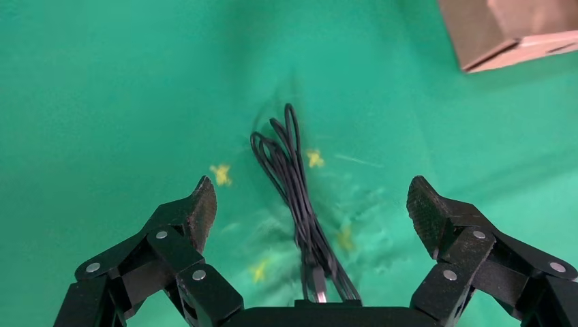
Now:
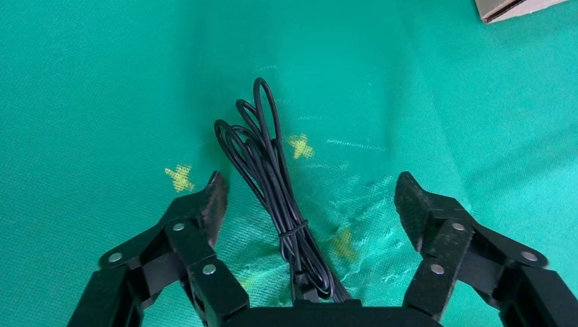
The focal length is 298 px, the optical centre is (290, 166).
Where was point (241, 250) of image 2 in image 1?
[263, 235]
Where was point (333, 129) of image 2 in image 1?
[340, 147]
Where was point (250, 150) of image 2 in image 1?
[278, 155]
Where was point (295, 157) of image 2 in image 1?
[310, 166]
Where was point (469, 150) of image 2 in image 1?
[450, 172]
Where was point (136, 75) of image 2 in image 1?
[195, 97]
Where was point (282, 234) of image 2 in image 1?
[298, 223]
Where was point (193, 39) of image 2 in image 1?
[238, 73]
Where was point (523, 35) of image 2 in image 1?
[496, 83]
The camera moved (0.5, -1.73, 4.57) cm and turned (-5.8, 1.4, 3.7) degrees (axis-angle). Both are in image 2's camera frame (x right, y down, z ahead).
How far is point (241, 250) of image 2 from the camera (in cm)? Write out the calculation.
Match in image 1: (263, 235)
Lens distortion: small
With the camera's turn undone = (263, 235) rotated by (5.8, -1.4, -3.7) degrees = (260, 206)
Disparity in y = 206 - 250 = -44 px
Pixels from centre = 206 - 166 = 40 px
Depth = (focal length * move down - pixels from centre * move ahead) / disparity = (298 * (-1.73) - 40 * 4.57) / (-44) = (-515.54 - 182.8) / (-44) = -698.34 / (-44) = 15.9 cm
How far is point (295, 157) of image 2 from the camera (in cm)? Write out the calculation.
Match in image 1: (310, 166)
Lens distortion: small
With the camera's turn undone = (310, 166) rotated by (5.8, -1.4, -3.7) degrees = (302, 135)
Disparity in y = 135 - 157 = -22 px
Pixels from centre = 135 - 166 = -31 px
Depth = (focal length * move down - pixels from centre * move ahead) / disparity = (298 * (-1.73) - (-31) * 4.57) / (-22) = (-515.54 - (-141.67)) / (-22) = -373.87 / (-22) = 17.0 cm
